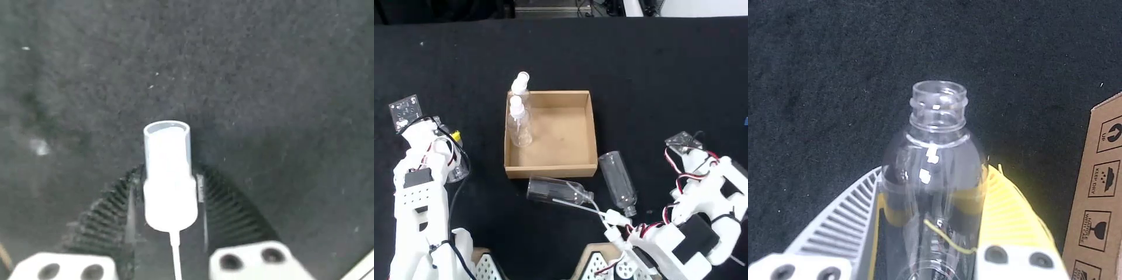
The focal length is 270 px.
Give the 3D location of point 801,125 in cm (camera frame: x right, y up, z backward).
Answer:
(-8.6, 0.8, -18.0)

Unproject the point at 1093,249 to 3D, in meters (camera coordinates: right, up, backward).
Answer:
(0.100, -0.068, -0.160)

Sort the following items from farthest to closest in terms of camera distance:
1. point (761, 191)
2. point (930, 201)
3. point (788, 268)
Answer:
point (761, 191) > point (930, 201) > point (788, 268)

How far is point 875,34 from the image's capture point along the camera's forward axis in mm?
200

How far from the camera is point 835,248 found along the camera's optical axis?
8.3cm

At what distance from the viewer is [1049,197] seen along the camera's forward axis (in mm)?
183

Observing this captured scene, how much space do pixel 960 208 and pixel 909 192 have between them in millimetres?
20

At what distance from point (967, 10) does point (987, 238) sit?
18.2 cm

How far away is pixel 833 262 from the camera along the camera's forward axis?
74 millimetres

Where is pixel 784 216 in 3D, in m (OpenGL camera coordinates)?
(-0.090, -0.050, -0.167)

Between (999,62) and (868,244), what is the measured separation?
164mm

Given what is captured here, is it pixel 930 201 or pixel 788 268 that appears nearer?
pixel 788 268

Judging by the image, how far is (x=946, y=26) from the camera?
8.14 inches

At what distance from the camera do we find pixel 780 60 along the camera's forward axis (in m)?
0.19

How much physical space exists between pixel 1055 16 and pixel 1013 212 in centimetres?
18.7

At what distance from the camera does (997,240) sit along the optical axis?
0.09 m

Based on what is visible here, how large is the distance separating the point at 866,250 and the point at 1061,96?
0.18 m

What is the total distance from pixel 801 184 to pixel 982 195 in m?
0.12

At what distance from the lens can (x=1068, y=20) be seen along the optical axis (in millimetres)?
217

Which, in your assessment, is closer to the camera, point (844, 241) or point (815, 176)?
point (844, 241)

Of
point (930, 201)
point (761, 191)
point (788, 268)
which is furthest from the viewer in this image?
point (761, 191)

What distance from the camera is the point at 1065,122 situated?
196mm

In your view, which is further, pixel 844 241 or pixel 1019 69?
pixel 1019 69
